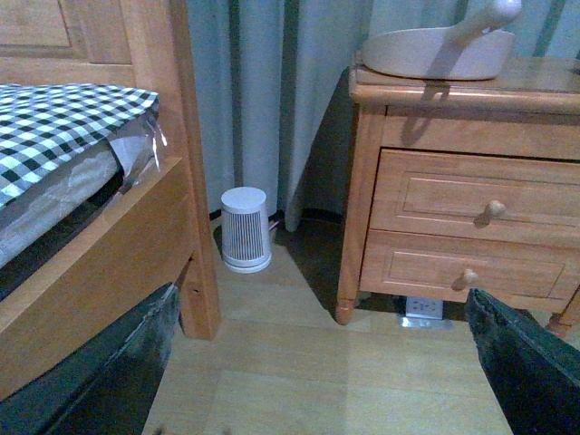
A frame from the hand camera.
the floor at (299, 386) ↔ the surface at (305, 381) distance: 0.016m
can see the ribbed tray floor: No
